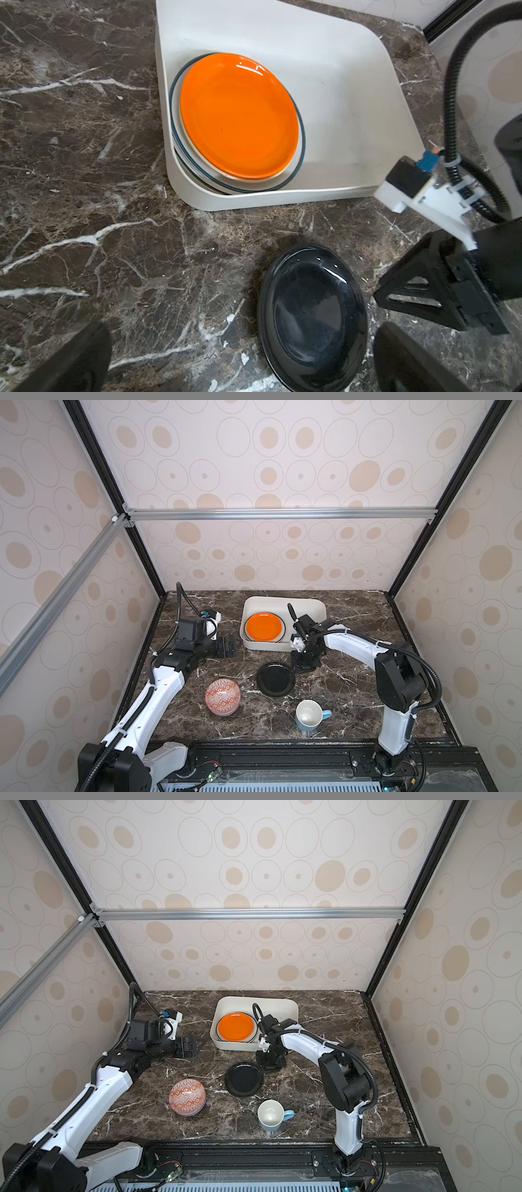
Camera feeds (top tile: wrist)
Work out how far the gripper fingertips are from the orange plate at <239, 115>. Tell me briefly. 10.2 inches from the fingertips.
How far laterally do the gripper fingers have to travel to be aligned with the plastic bin at <276, 27>? Tell me briefly. Close to 2.3 inches to the right.
What's the image-vertical offset of the plastic bin at <276, 27> from the gripper's line in the wrist camera? Answer in a sentence. Moving 4.1 inches up aligns it.
How much more forward travel do the fingers need to be level with the black plate at <314, 323>? Tell me briefly. Roughly 6.1 inches.
Is the plastic bin at <276, 27> beyond where the jaws end up after a 20 inches advance along their pointing direction? No.
The black plate at <314, 323> left of the gripper? No.
